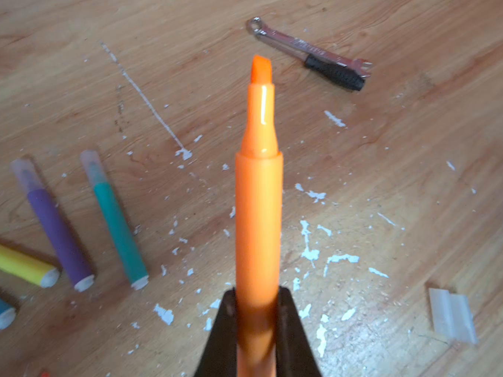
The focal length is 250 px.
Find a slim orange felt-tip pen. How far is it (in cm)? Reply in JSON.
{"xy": [260, 158], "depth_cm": 7.3}
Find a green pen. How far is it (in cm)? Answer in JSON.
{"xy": [134, 267], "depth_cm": 21.8}
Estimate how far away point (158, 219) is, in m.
0.243
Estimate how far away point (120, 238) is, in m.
0.225
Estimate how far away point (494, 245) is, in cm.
26.0
